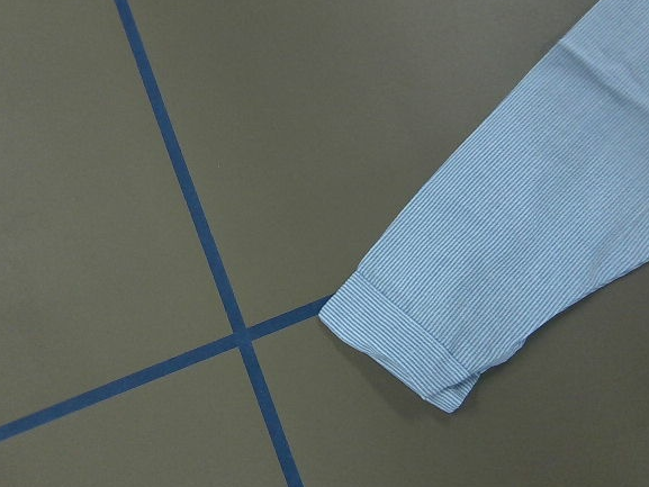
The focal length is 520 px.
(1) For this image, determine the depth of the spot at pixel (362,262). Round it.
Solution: 38 centimetres
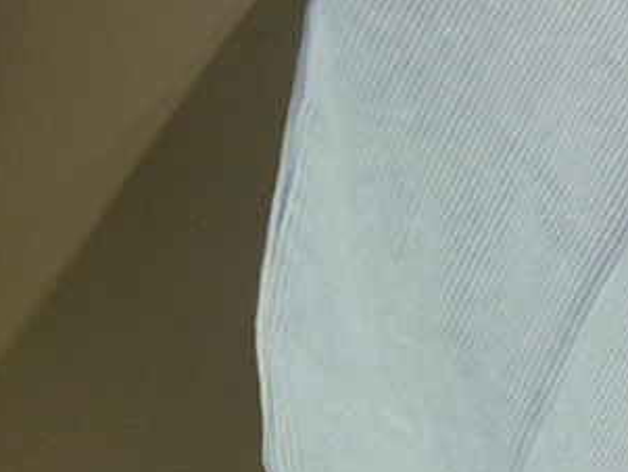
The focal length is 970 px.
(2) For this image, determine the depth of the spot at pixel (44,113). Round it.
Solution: 25 centimetres
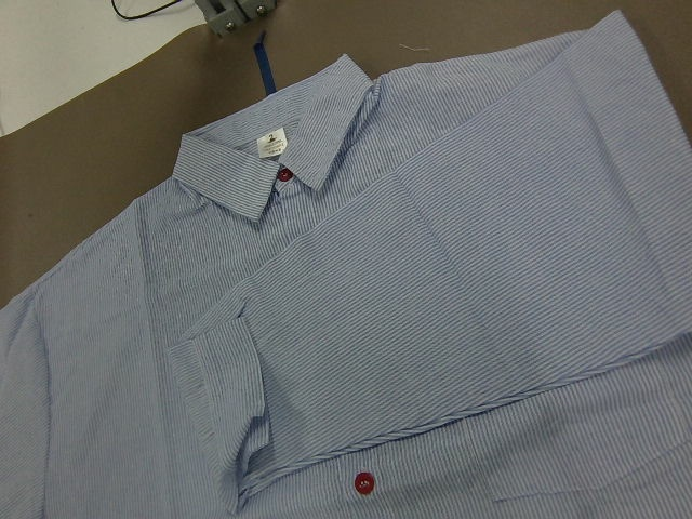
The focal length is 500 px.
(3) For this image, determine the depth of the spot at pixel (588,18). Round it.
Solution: 37 centimetres
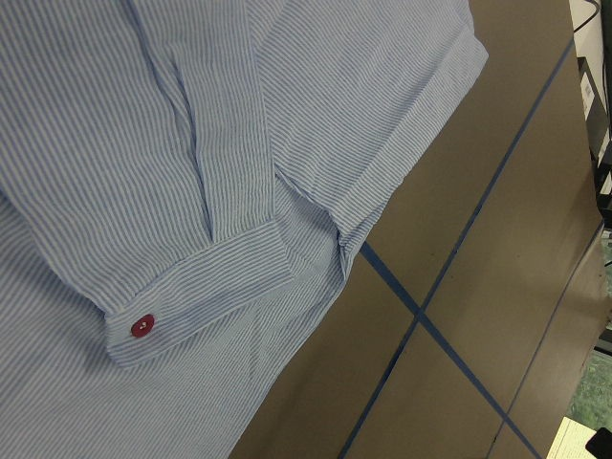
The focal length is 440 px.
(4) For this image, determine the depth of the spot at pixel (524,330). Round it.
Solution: 67 centimetres
